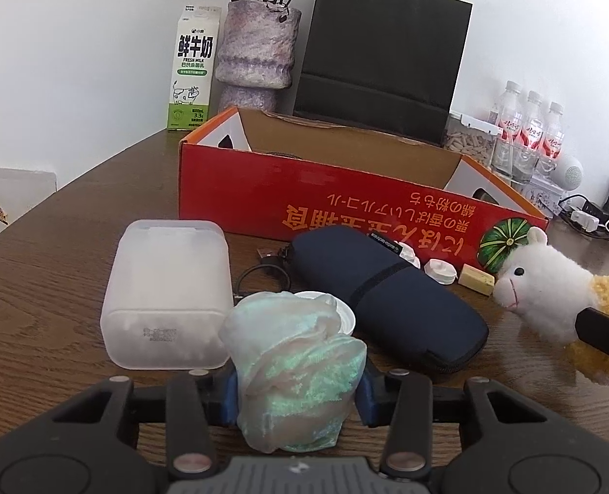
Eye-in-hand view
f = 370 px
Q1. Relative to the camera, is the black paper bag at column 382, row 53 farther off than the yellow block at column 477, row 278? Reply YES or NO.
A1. YES

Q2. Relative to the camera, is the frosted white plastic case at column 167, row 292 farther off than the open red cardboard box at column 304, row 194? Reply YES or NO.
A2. NO

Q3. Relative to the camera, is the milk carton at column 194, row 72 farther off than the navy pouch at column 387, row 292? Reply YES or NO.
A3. YES

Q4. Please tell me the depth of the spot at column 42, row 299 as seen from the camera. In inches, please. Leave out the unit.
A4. 7.0

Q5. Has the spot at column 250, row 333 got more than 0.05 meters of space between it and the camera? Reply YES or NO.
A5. YES

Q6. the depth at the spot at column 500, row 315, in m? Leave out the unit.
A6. 0.255

